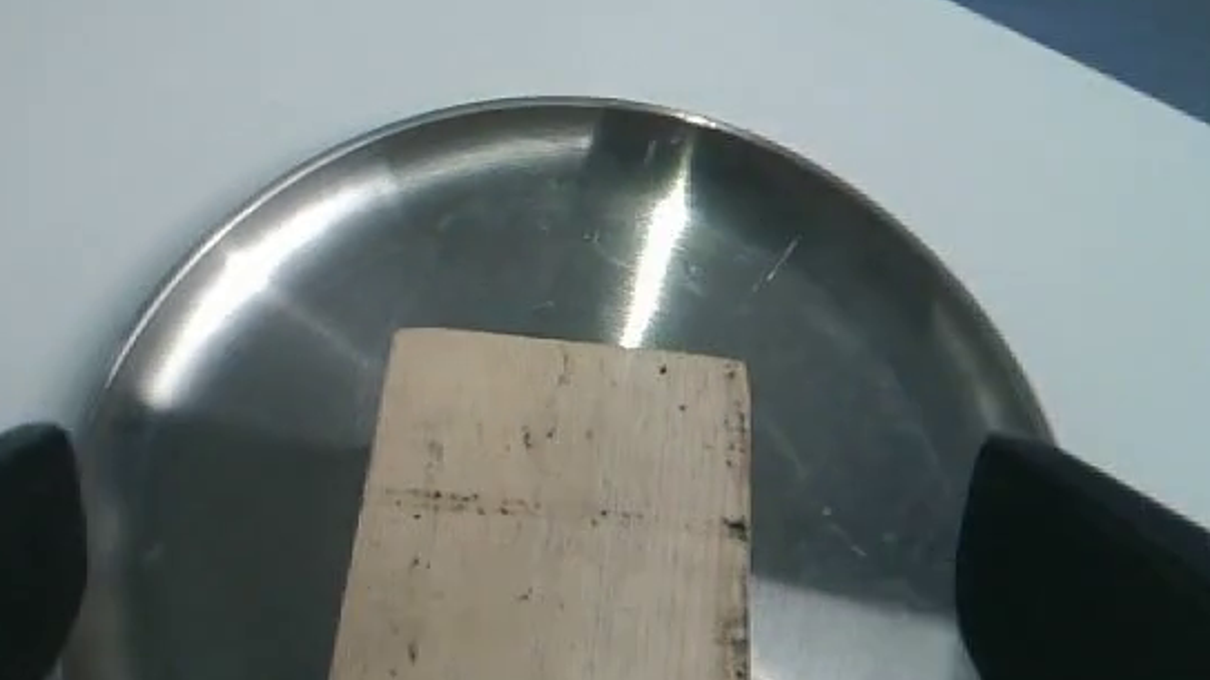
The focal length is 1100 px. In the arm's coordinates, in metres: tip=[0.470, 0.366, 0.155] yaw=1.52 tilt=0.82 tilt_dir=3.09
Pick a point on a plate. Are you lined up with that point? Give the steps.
Plate: pixel (596, 221)
Where the gripper would land, going straight down: (505, 668)
Gap right in the picture ≈ 0.029 m
Gap up in the picture ≈ 0.141 m
Picture right, in the arm's axes = (cos(yaw), sin(yaw)) = (cos(1.52), sin(1.52)) = (0.051, 0.999)
Picture up, in the arm's axes = (-sin(yaw), cos(yaw)) = (-0.999, 0.051)
Move = gap right × picture right + gap up × picture up = 0.029 × (0.051, 0.999) + 0.141 × (-0.999, 0.051) = (-0.139, 0.036) m
New position = tip + move = (0.470, 0.366) + (-0.139, 0.036) = (0.331, 0.402) m
Distance to move = √((-0.139)² + 0.036²) = 0.144 m
Lined up (within 0.02 m)? 0.144 ≥ 0.02, so no
